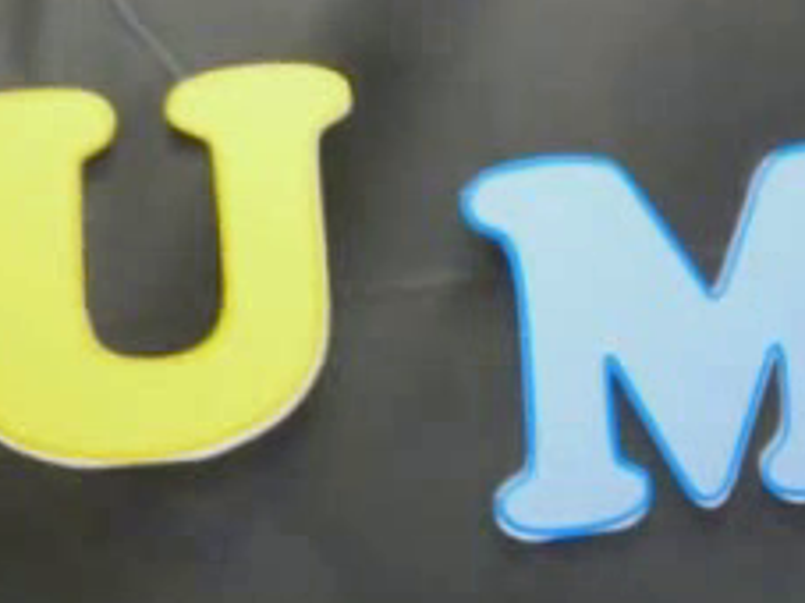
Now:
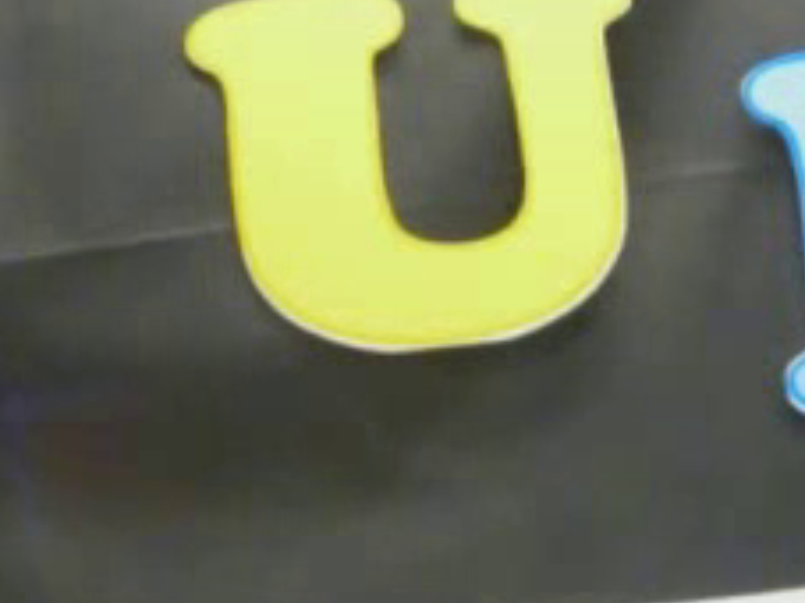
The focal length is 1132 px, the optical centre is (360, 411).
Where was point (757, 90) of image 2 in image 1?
[480, 198]
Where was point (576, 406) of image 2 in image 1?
[281, 522]
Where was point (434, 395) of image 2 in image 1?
[138, 507]
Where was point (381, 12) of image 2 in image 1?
[93, 114]
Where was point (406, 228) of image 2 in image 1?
[102, 342]
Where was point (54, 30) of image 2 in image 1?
out of view
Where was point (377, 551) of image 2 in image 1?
out of view
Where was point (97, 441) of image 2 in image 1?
out of view
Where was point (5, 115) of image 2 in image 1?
out of view
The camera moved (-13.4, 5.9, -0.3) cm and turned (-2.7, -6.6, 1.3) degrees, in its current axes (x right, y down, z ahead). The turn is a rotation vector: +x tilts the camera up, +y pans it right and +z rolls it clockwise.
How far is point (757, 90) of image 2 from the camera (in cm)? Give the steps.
In image 1: (480, 198)
Lens distortion: too large to triangulate
Estimated depth ~ 83.8 cm
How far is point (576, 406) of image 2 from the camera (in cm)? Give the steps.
In image 1: (281, 522)
Lens distortion: too large to triangulate
Estimated depth ~ 83.3 cm
